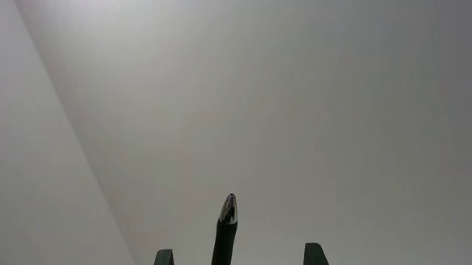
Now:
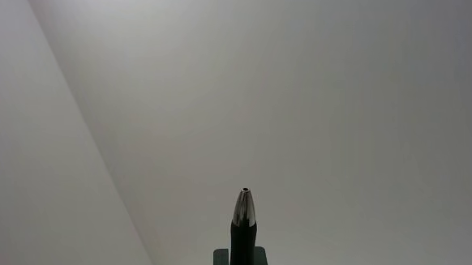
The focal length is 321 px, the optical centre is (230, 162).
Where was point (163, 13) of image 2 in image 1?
[152, 32]
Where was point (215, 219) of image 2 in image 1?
[199, 225]
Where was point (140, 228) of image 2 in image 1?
[127, 236]
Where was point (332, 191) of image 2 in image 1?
[307, 197]
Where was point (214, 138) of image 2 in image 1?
[199, 149]
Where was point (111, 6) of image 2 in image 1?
[102, 24]
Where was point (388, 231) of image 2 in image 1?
[356, 233]
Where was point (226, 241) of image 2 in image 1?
[210, 246]
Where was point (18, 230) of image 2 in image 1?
[6, 237]
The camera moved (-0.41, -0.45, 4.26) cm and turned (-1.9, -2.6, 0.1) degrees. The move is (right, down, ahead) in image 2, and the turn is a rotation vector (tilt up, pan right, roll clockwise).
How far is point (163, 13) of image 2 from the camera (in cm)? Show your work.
Match in image 1: (152, 32)
Lens distortion: small
With the camera's turn undone = (152, 32) rotated by (1.9, 2.6, -0.1) degrees = (166, 21)
Shift in y = 21 − 13 = 8 px, too small to triangulate
Depth by eye ≈ 56.4 cm
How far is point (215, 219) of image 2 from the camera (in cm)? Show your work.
Match in image 1: (199, 225)
Lens distortion: small
With the camera's turn undone = (199, 225) rotated by (1.9, 2.6, -0.1) degrees = (214, 214)
Shift in y = 214 − 219 = -5 px, too small to triangulate
Depth by eye ≈ 67.7 cm
